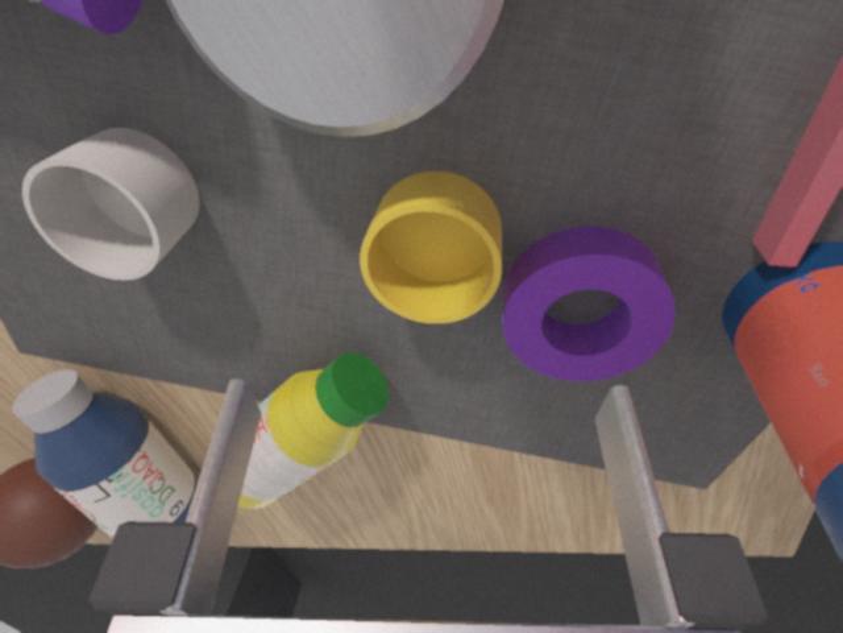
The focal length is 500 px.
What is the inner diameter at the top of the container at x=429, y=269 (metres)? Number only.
0.043

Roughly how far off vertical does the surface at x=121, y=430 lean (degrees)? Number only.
0

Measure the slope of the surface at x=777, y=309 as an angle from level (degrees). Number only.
90

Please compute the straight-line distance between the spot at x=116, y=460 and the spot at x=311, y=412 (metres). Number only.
0.120

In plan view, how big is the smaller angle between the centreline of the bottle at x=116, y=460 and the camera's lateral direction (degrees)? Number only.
78

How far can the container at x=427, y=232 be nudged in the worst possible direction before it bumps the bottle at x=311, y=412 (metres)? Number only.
0.044

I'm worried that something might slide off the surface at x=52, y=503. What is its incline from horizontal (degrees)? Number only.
79

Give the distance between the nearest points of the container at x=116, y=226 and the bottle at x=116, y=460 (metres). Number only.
0.090

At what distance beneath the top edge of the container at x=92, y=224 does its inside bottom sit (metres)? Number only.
0.026

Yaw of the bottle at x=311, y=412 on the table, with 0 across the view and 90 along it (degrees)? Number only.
49

